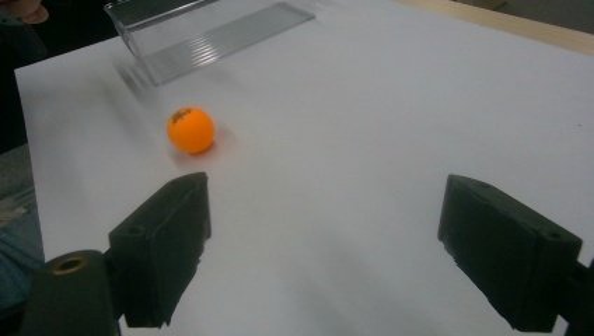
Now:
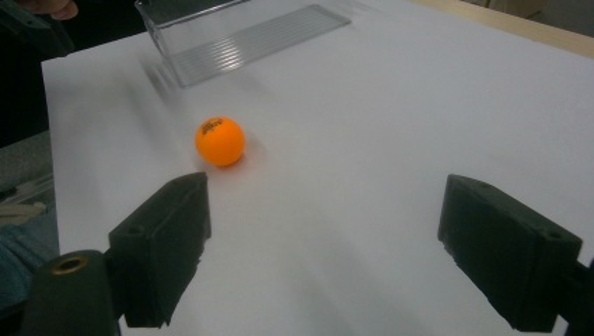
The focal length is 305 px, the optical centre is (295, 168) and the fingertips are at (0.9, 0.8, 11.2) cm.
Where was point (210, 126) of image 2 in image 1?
[180, 115]
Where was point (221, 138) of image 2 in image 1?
[190, 126]
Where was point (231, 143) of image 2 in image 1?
[201, 131]
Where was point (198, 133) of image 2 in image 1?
[169, 123]
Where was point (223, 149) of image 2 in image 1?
[193, 136]
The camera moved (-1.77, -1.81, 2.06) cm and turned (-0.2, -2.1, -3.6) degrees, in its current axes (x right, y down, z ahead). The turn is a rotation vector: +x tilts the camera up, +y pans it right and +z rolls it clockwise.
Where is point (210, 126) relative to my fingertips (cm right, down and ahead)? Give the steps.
Same point in image 1: (180, 115)
Lens distortion: small
With the camera's turn undone = (180, 115) rotated by (0.2, 2.1, 3.6) degrees = (196, 108)
Parallax in y = 108 - 126 = -18 px
Pixels from centre = 108 - 168 = -60 px
Depth = (focal length * move down - pixels from centre * move ahead) / parallax = (305 * (-1.81) - (-60) * 2.06) / (-18) = (-552.05 - (-123.6)) / (-18) = -428.45 / (-18) = 23.8 cm
Right of the camera = (x - centre x) * depth / focal length = (210 - 295) * 23.8 / 305 = -6.6 cm
Down from the camera = (y - centre y) * depth / focal length = (126 - 168) * 23.8 / 305 = -3.3 cm
From the fingertips = (right, down, depth) - fingertips = (-6.6, -3.3, 23.8) - (0.9, 0.8, 11.2) = (-7.5, -4.1, 12.6) cm
Between the fingers? no
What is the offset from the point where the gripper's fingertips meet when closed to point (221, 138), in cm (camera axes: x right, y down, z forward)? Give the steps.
Same point in image 1: (190, 126)
Lens distortion: small
With the camera's turn undone = (190, 126) rotated by (0.2, 2.1, 3.6) degrees = (205, 119)
Parallax in y = 119 - 138 = -19 px
Pixels from centre = 119 - 168 = -49 px
Depth = (focal length * move down - pixels from centre * move ahead) / parallax = (305 * (-1.81) - (-49) * 2.06) / (-19) = (-552.05 - (-100.94)) / (-19) = -451.11 / (-19) = 23.7 cm
Right of the camera = (x - centre x) * depth / focal length = (221 - 295) * 23.7 / 305 = -5.8 cm
Down from the camera = (y - centre y) * depth / focal length = (138 - 168) * 23.7 / 305 = -2.3 cm
From the fingertips = (right, down, depth) - fingertips = (-5.8, -2.3, 23.7) - (0.9, 0.8, 11.2) = (-6.7, -3.1, 12.5) cm
Between the fingers? no
